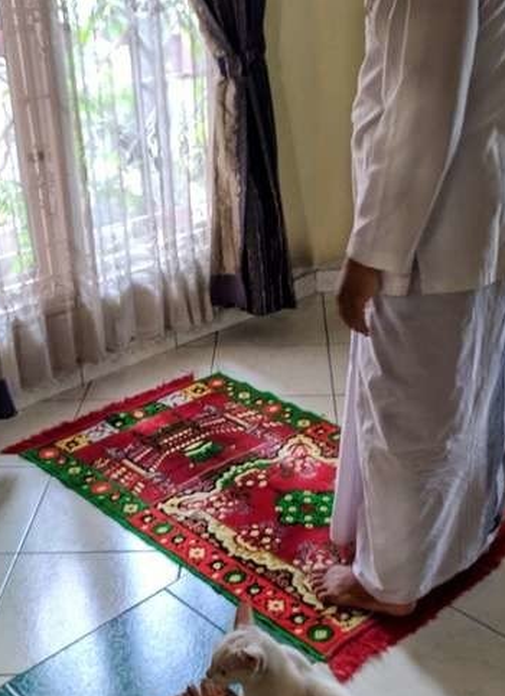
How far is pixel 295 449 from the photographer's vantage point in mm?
2374

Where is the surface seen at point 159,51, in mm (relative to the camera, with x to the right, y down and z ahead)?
(-295, -931, 2684)

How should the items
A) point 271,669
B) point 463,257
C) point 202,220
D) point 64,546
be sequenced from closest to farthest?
1. point 271,669
2. point 463,257
3. point 64,546
4. point 202,220

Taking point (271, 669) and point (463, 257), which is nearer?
point (271, 669)

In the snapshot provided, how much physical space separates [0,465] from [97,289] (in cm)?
69

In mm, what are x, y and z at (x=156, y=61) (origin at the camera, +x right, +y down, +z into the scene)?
(-305, -903, 2694)

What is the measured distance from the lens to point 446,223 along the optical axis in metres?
1.40

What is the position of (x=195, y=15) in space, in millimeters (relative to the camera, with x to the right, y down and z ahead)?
(-186, -1074, 2773)

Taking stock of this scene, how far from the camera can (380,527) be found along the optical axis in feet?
5.41

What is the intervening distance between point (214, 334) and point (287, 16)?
3.91 ft

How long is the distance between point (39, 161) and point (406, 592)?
5.47 feet

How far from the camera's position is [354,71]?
3.25 metres

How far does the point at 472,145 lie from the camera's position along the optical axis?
138cm

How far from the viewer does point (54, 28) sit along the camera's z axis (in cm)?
243

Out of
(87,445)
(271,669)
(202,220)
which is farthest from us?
(202,220)

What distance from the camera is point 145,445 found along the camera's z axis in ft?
7.99

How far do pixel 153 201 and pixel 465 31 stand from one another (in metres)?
1.68

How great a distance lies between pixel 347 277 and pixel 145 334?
5.28 ft

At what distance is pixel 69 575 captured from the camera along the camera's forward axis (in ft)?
6.31

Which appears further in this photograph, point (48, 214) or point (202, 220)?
point (202, 220)

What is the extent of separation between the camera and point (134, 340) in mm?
2986

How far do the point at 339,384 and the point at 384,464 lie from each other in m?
1.16

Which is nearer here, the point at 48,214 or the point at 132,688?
the point at 132,688
